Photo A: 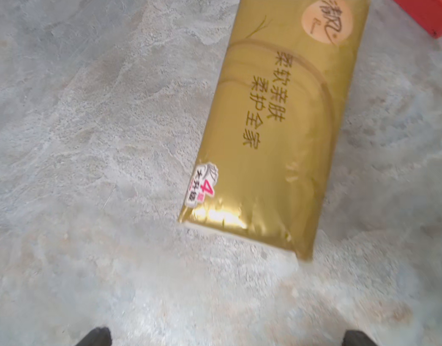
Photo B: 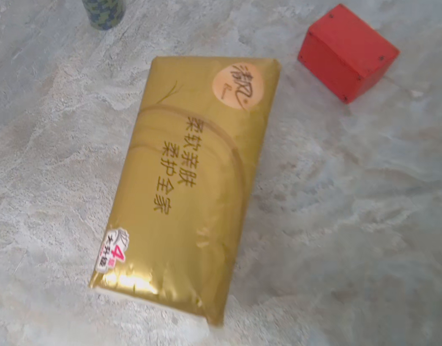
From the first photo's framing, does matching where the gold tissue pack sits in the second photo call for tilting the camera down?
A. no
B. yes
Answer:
A
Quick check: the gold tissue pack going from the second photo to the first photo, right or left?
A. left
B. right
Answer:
B
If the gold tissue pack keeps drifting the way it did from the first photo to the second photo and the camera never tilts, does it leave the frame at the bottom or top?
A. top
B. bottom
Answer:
B
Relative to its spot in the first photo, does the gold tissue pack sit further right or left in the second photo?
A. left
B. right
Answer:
A
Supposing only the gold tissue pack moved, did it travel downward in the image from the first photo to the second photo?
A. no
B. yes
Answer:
B
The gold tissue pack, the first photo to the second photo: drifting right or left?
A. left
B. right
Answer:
A
